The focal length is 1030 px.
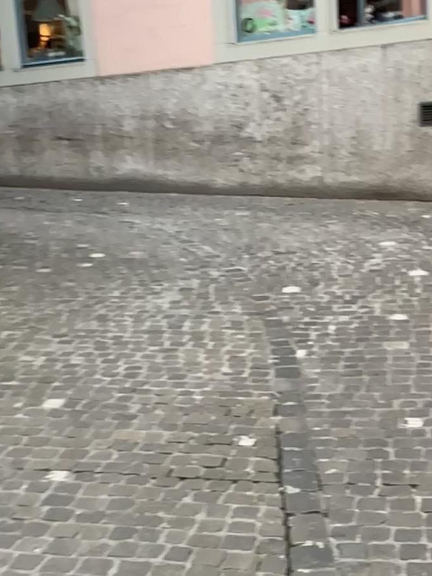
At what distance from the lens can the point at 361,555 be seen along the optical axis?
9.75 feet

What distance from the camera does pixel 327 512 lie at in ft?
10.7

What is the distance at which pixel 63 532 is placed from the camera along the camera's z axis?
3.22 metres

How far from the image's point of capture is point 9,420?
4238mm

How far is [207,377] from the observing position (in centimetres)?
463
